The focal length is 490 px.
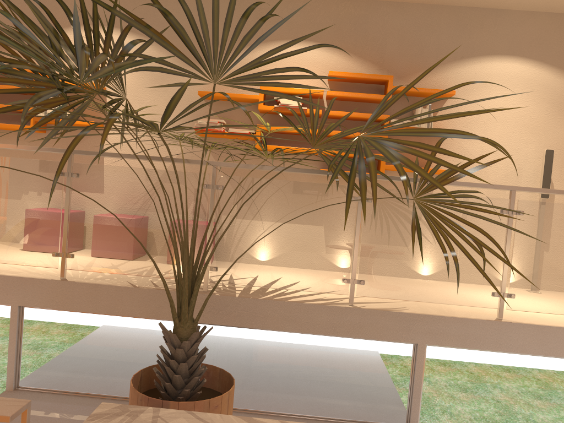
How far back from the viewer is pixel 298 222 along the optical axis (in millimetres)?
3288

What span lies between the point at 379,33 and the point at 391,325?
2804 mm

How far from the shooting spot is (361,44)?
4.63 metres

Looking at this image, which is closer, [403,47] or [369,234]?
[369,234]

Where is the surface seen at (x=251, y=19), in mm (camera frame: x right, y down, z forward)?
(-292, -1832, 4661)

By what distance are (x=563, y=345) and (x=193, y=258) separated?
8.11 feet

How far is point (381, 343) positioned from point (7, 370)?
8.48ft

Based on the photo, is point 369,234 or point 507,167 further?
point 507,167

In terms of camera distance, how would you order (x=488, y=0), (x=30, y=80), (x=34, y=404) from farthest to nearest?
(x=488, y=0), (x=34, y=404), (x=30, y=80)

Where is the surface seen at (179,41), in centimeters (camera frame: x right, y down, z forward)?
(-99, -163, 470)

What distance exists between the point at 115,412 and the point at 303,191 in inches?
68.2

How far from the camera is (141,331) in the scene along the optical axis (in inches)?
133

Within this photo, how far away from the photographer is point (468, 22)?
4581 millimetres

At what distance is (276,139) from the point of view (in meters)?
4.70

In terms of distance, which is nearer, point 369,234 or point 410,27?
point 369,234

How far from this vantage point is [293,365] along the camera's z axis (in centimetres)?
334

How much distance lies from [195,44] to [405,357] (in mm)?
3372

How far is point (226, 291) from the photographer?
343cm

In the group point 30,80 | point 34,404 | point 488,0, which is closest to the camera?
point 30,80

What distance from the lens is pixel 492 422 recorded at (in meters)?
3.30

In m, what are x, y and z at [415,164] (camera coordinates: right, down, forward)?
(0.45, -0.16, 1.65)

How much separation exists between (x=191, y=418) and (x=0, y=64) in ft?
6.24

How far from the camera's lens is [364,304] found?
3.38 meters
